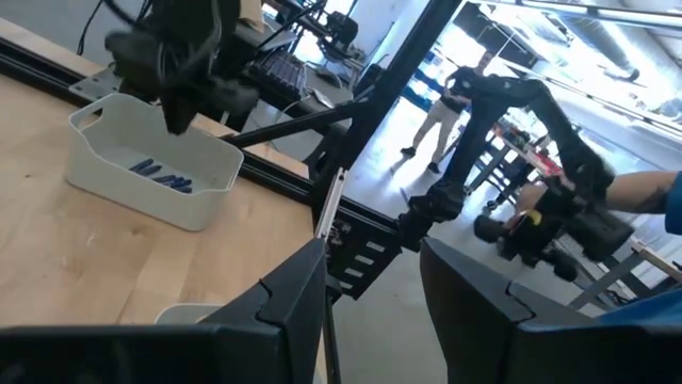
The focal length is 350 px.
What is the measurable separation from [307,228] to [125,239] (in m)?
0.296

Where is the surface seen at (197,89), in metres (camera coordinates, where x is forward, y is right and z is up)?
(0.381, -0.162, 0.118)

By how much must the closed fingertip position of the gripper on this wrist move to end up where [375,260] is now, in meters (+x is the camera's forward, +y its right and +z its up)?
(0.669, 0.062, -0.129)

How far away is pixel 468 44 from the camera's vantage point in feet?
14.244

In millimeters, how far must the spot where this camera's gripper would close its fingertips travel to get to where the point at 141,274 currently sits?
357

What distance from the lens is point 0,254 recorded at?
1.021ft

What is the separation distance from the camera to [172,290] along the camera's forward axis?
1.243 ft

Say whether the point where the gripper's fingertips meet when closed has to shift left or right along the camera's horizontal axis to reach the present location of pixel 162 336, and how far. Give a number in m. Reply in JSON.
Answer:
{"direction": "left", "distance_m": 0.029}

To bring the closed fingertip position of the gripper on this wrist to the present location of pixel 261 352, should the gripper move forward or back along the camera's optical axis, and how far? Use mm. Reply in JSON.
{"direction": "back", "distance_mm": 62}

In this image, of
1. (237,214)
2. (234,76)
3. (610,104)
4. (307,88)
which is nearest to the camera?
(237,214)

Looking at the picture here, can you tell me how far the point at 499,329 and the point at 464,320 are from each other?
0.048 ft

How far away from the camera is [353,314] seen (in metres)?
1.773

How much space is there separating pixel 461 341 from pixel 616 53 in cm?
538.1

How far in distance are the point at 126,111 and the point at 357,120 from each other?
360mm

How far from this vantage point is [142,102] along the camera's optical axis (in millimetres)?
491

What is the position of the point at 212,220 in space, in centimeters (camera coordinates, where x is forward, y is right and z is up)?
(50.2, -19.1, -3.7)

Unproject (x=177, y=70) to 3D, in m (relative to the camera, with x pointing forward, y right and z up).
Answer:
(0.351, -0.171, 0.127)

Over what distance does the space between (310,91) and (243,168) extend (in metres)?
0.534

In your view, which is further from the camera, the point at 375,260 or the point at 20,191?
the point at 375,260

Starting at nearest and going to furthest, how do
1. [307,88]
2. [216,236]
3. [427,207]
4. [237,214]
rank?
1. [216,236]
2. [237,214]
3. [427,207]
4. [307,88]

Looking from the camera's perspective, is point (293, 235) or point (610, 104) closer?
point (293, 235)

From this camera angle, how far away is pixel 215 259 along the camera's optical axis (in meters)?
0.449

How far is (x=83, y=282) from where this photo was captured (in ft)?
1.092

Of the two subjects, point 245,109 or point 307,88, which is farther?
point 307,88

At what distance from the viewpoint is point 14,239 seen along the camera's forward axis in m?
0.328

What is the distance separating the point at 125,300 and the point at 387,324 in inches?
66.81

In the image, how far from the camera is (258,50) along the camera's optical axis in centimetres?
92.1
